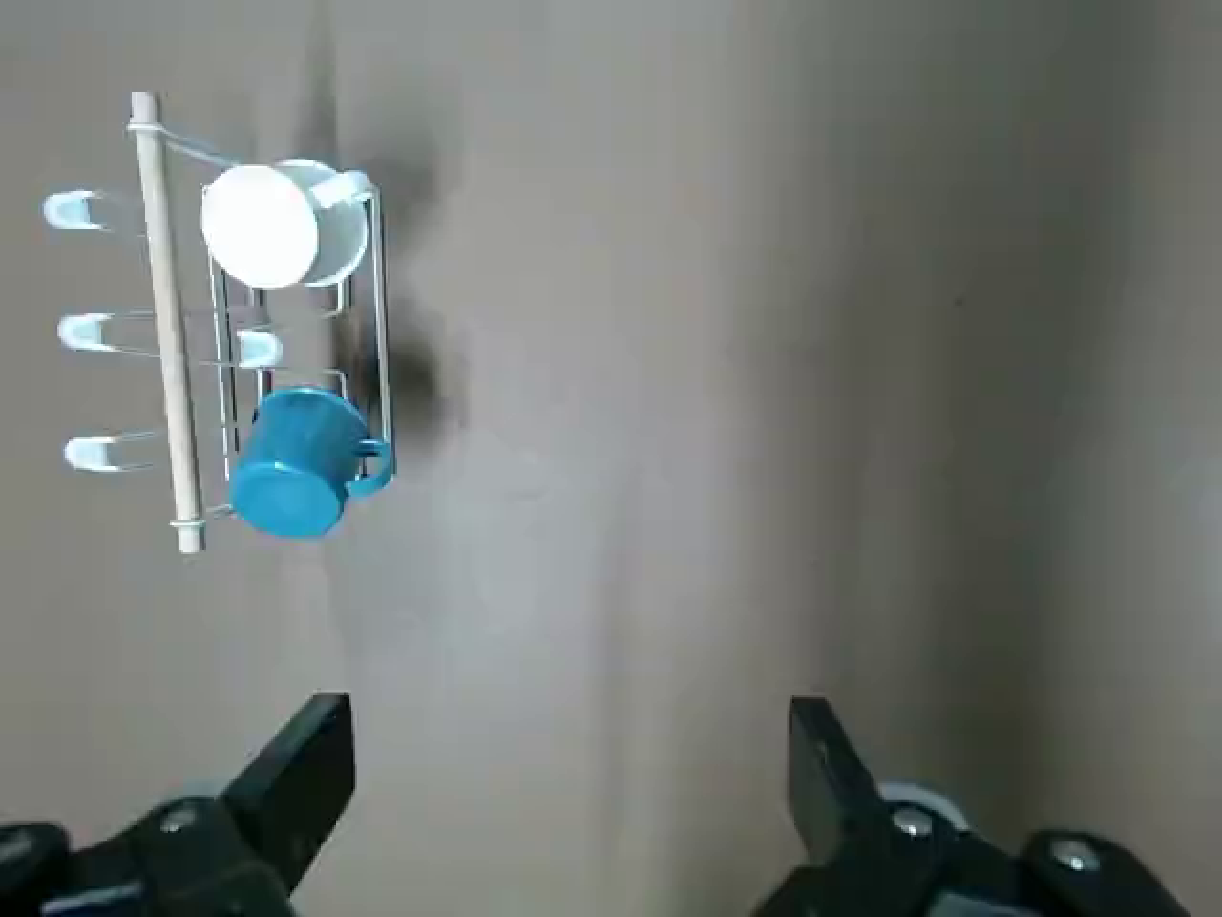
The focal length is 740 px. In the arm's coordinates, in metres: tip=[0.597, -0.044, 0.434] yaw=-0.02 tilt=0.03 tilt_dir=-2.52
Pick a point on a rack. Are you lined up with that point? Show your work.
Rack: at (165, 325)
Where the gripper would land: (626, 453)
Gap right in the picture ≈ -0.243 m
Gap up in the picture ≈ 0.092 m
Picture right, in the arm's axes = (cos(yaw), sin(yaw)) = (cos(-0.02), sin(-0.02)) = (1.000, -0.020)
Picture up, in the arm's axes = (-sin(yaw), cos(yaw)) = (0.020, 1.000)
Move = gap right × picture right + gap up × picture up = -0.243 × (1.000, -0.020) + 0.092 × (0.020, 1.000) = (-0.241, 0.097) m
New position = tip + move = (0.597, -0.044) + (-0.241, 0.097) = (0.356, 0.053) m
Distance to move = √((-0.241)² + 0.097²) = 0.260 m
Lined up (within 0.02 m)? 0.260 ≥ 0.02, so no
